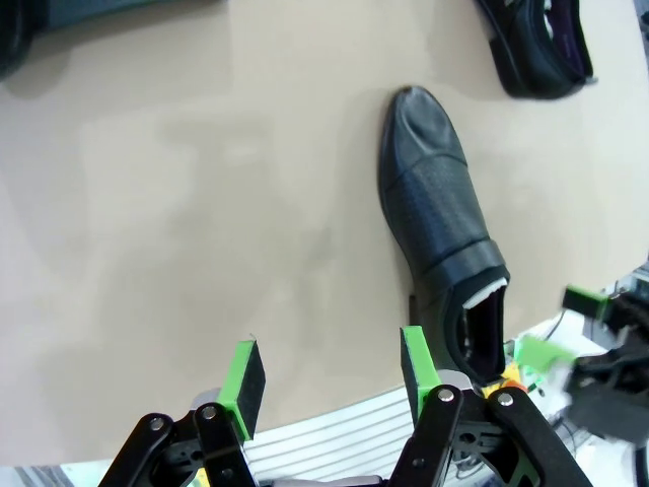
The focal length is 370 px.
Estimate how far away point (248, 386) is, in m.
0.121
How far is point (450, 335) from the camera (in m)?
0.282
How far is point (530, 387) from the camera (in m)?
0.622
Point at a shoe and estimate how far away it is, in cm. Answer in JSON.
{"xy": [429, 202], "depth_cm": 28.2}
